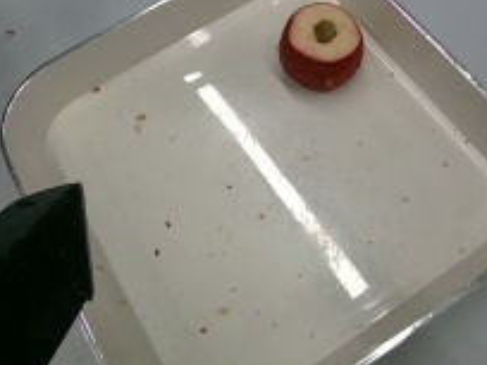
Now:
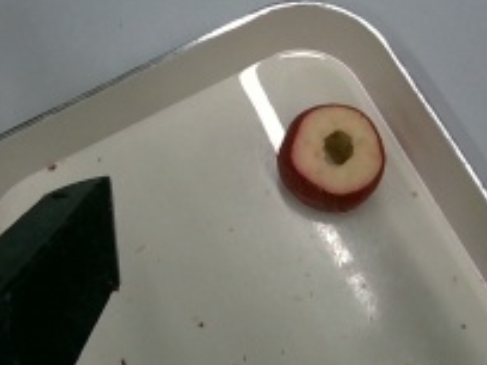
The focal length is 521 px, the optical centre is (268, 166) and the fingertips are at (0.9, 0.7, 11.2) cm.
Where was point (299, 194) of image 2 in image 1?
[298, 75]
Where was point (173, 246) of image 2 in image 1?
[201, 134]
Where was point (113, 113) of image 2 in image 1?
[145, 39]
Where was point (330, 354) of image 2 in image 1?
[338, 196]
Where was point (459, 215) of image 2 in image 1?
[431, 84]
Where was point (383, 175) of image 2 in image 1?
[363, 52]
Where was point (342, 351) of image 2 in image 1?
[346, 193]
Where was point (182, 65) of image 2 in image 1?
out of view
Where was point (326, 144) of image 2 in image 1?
[315, 30]
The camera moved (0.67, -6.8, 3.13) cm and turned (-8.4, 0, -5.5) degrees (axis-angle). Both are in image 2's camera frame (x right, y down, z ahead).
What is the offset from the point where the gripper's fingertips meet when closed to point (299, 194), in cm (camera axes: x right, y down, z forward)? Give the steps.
Same point in image 1: (298, 75)
Lens distortion: small
With the camera's turn undone = (298, 75) rotated by (8.4, 0, 5.5) degrees = (312, -3)
Shift in y = -3 - 194 = -197 px
Pixels from centre = -3 - 166 = -169 px
Depth = (focal length * move down - pixels from centre * move ahead) / shift = (521 * (-6.8) - (-169) * 3.13) / (-197) = (-3542.8 - (-528.97)) / (-197) = -3013.83 / (-197) = 15.3 cm
Right of the camera = (x - centre x) * depth / focal length = (299 - 268) * 15.3 / 521 = 0.9 cm
Down from the camera = (y - centre y) * depth / focal length = (194 - 166) * 15.3 / 521 = 0.8 cm
Offset = (right, down, depth) - fingertips = (0.9, 0.8, 15.3) - (0.9, 0.7, 11.2) = (0.0, 0.1, 4.1) cm
Between the fingers? no
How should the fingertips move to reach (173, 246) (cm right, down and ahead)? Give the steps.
Same point in image 1: (201, 134)
Lens distortion: small
With the camera's turn undone = (201, 134) rotated by (8.4, 0, 5.5) degrees = (207, 50)
Shift in y = 50 - 246 = -196 px
Pixels from centre = 50 - 166 = -116 px
Depth = (focal length * move down - pixels from centre * move ahead) / shift = (521 * (-6.8) - (-116) * 3.13) / (-196) = (-3542.8 - (-363.08)) / (-196) = -3179.72 / (-196) = 16.2 cm
Right of the camera = (x - centre x) * depth / focal length = (173 - 268) * 16.2 / 521 = -3.0 cm
Down from the camera = (y - centre y) * depth / focal length = (246 - 166) * 16.2 / 521 = 2.5 cm
Offset = (right, down, depth) - fingertips = (-3.0, 2.5, 16.2) - (0.9, 0.7, 11.2) = (-3.9, 1.8, 5.0) cm
Between the fingers? no
